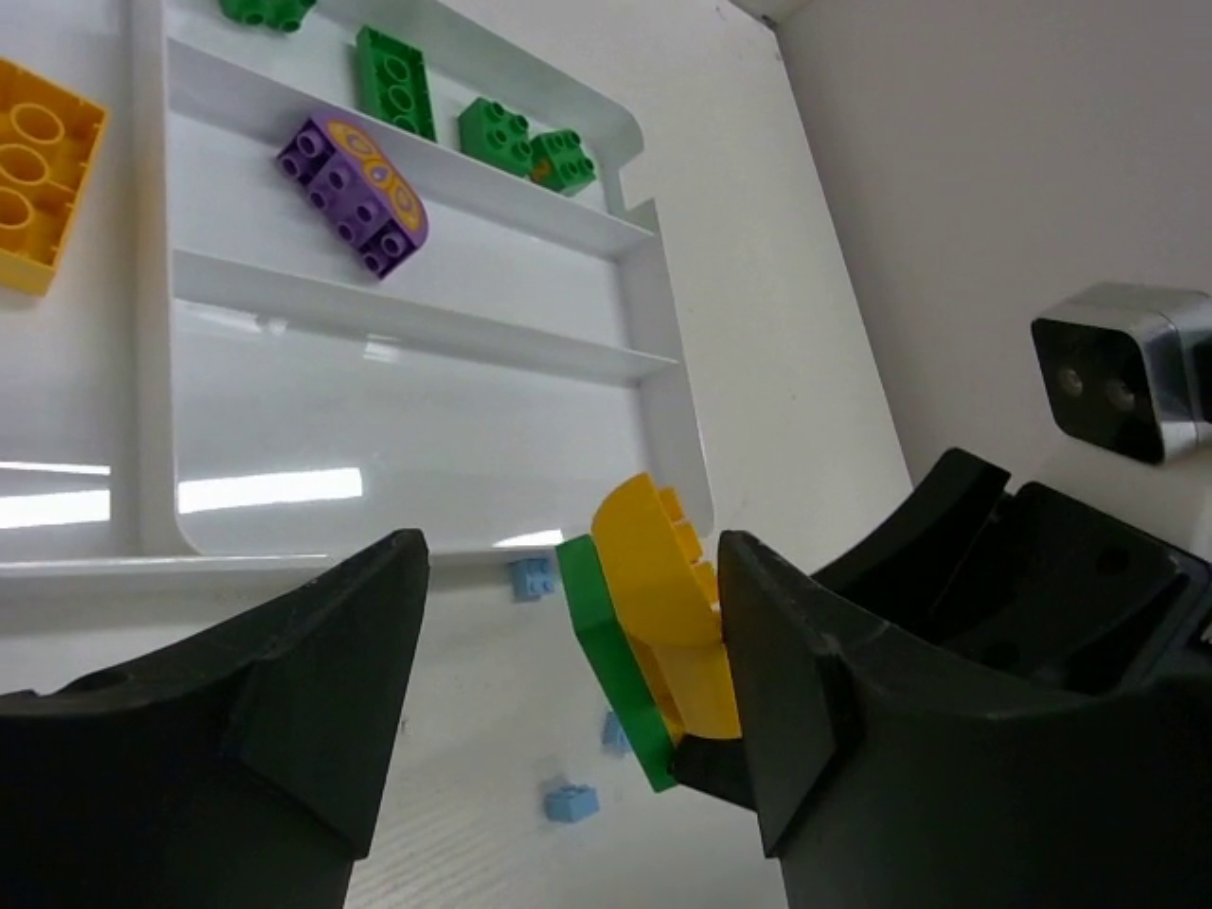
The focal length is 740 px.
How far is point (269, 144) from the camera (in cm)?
30.1
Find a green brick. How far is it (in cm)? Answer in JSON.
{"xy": [392, 84], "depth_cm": 34.6}
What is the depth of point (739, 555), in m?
0.133
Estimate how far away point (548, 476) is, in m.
0.367
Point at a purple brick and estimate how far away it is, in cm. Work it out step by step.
Location: (368, 218)
Opposite edges: (325, 216), (389, 162)
Size in the image = sqrt((389 - 325)^2 + (216 - 162)^2) = 84 px
Real size: about 3.5 cm
Distance from the camera = focal length * real size / size in the image = 740 * 3.5 / 84 = 30.8 cm
